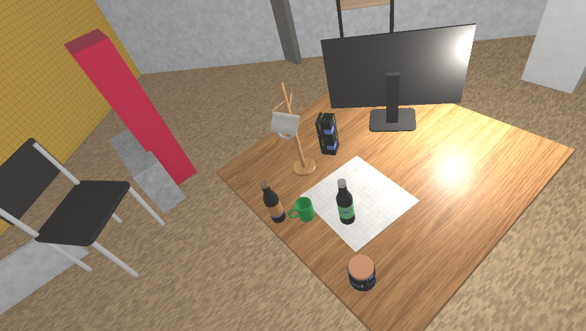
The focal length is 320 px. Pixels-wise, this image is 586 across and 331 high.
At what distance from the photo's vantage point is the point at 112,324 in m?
1.857

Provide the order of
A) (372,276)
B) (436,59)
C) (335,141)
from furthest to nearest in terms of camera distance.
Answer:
(335,141) > (436,59) > (372,276)

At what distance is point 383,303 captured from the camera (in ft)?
3.399

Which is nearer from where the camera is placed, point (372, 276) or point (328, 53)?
point (372, 276)

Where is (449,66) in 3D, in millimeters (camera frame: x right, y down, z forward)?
(650, -412, 1330)

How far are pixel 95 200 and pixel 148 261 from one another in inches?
20.30

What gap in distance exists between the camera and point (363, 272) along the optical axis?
101.7 centimetres

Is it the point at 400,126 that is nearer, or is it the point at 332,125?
the point at 332,125

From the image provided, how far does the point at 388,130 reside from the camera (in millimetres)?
1548

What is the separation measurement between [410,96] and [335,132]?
0.385m

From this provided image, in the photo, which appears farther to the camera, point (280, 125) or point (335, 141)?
point (335, 141)

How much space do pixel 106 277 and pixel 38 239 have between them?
477 millimetres

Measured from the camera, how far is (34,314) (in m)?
2.018

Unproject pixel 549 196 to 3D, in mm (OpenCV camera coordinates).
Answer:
(1447, 178, 1810)

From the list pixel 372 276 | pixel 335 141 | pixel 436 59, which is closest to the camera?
pixel 372 276

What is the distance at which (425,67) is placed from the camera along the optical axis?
4.448 feet

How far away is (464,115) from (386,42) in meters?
0.549

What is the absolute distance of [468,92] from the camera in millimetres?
2536

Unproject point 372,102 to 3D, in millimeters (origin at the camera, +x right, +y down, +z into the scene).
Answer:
(381, -305, 1542)

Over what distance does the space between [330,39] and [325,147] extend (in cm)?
47.2

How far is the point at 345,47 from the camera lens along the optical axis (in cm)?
135.9

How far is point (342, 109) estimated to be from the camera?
1.743 metres

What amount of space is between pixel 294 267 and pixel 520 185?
1.184 meters
